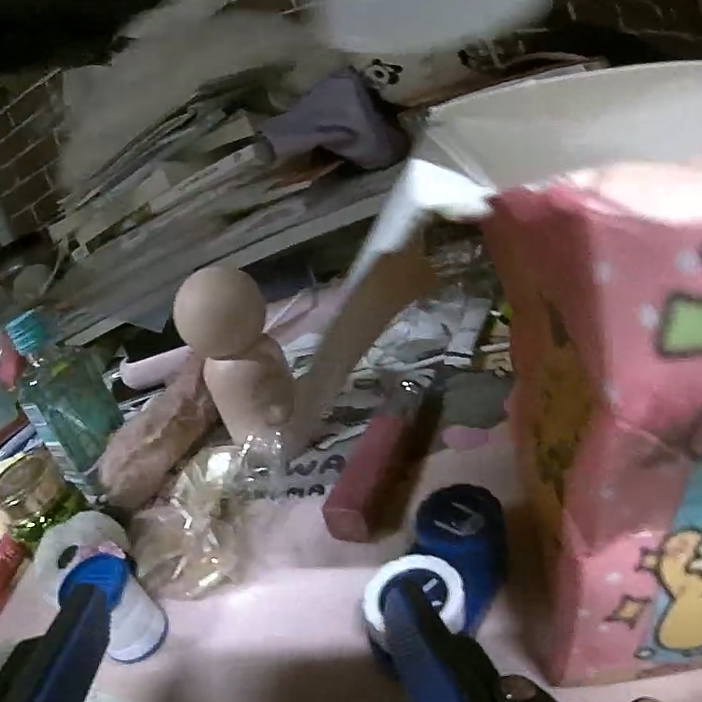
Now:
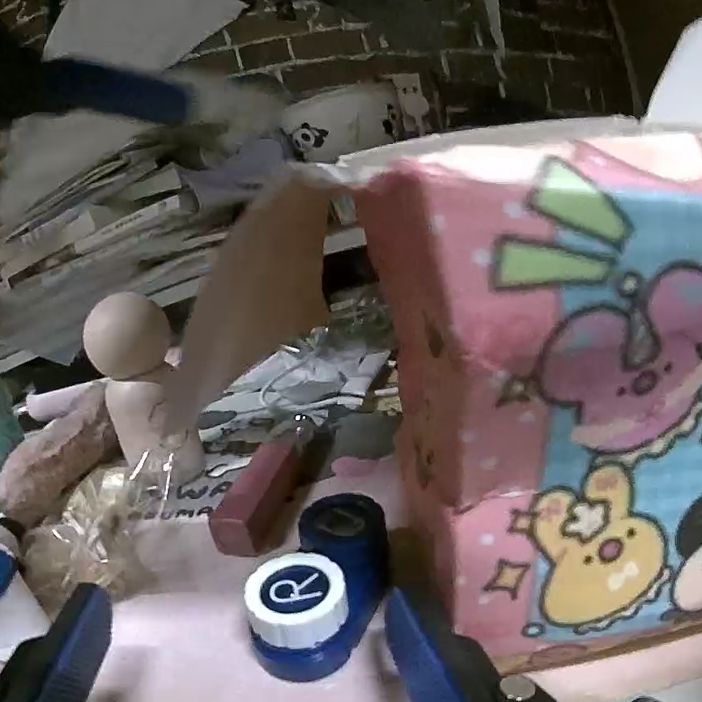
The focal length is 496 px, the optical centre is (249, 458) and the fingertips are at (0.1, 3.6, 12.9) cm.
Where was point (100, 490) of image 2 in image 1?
[207, 473]
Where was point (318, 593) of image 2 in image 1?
[437, 601]
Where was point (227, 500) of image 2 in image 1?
[340, 485]
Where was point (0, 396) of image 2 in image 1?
[91, 369]
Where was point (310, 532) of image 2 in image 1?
[427, 527]
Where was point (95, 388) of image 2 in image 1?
[192, 360]
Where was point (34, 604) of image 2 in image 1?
[147, 602]
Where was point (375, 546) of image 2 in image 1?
[493, 546]
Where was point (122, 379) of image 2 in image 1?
[220, 358]
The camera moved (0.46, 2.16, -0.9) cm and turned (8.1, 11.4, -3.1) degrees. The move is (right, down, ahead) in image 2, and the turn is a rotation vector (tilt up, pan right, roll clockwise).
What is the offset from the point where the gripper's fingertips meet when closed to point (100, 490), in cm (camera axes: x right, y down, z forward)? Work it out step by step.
In image 1: (207, 473)
Lens distortion: small
Corrected for the turn = (207, 473) rotated by (-8.1, -11.4, 3.1) degrees = (100, 541)
Shift in y = 541 - 490 = 51 px
Pixels from centre = 541 - 458 = 83 px
Depth = (focal length * move down - pixels from centre * move ahead) / shift = (496 * 2.16 - 83 * (-0.9)) / 51 = (1071.36 - (-74.7)) / 51 = 1146.06 / 51 = 22.5 cm
Right of the camera ≈ -6.9 cm
Down from the camera ≈ 1.5 cm
From the fingertips = (right, down, depth) - fingertips = (-6.9, 1.5, 22.5) - (0.1, 3.6, 12.9) = (-7.0, -2.1, 9.6) cm
Would closing now pinch that exact spot? no
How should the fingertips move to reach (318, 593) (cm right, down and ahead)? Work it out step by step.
In image 1: (437, 601)
Lens distortion: too large to triangulate
Depth ≈ 13.6 cm
Right of the camera = (x - centre x) * depth / focal length = (318 - 249) * 13.6 / 496 = 1.9 cm
Down from the camera = (y - centre y) * depth / focal length = (593 - 458) * 13.6 / 496 = 3.7 cm
From the fingertips = (right, down, depth) - fingertips = (1.9, 3.7, 13.6) - (0.1, 3.6, 12.9) = (1.8, 0.1, 0.7) cm
Would closing now pinch that exact spot? maybe
